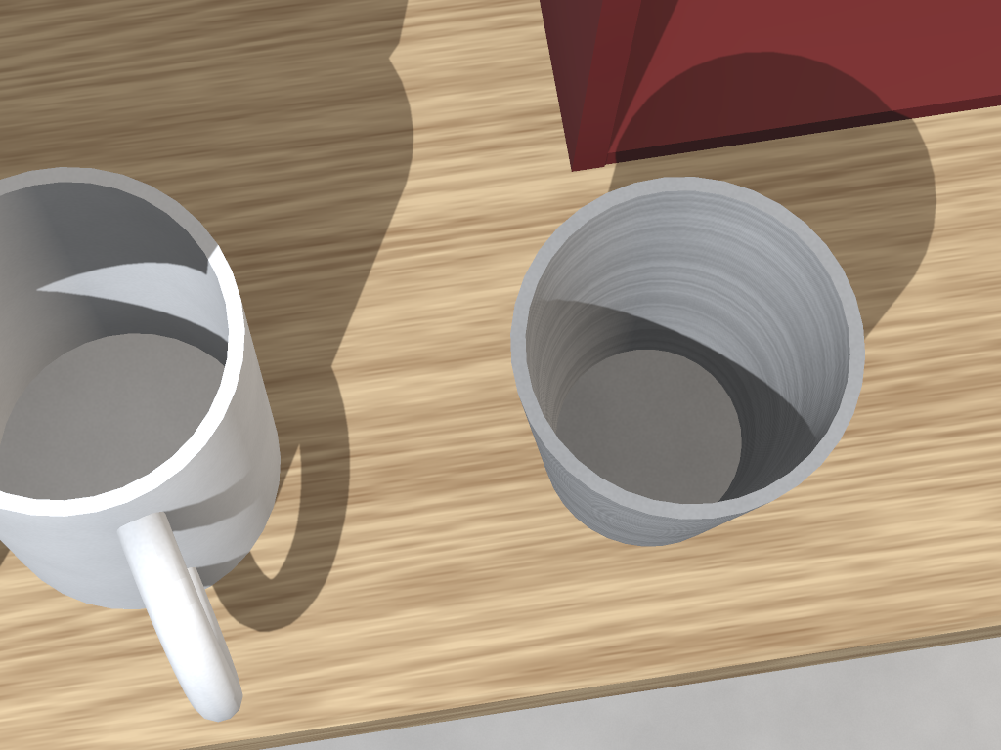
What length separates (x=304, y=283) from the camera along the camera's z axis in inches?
21.54

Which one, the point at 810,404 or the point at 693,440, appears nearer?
the point at 810,404

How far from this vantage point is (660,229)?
48.0cm

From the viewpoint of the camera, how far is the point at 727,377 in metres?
0.534

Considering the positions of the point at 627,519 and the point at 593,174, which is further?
the point at 593,174

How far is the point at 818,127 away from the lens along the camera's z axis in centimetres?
55.7

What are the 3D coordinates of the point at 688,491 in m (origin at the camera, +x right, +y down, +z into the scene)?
(0.044, 0.027, 0.533)

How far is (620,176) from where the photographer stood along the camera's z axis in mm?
557

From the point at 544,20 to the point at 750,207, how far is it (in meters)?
0.120

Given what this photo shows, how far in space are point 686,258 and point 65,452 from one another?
151 mm

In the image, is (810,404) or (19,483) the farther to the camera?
(19,483)

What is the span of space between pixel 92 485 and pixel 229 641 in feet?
0.156

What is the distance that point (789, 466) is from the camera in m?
0.465

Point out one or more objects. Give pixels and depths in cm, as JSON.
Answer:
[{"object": "mug", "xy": [125, 405], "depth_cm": 53.4}]

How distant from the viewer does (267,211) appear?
0.551m

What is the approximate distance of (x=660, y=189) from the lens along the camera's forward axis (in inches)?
18.27

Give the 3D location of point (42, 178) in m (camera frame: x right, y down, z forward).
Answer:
(-0.087, -0.037, 0.436)
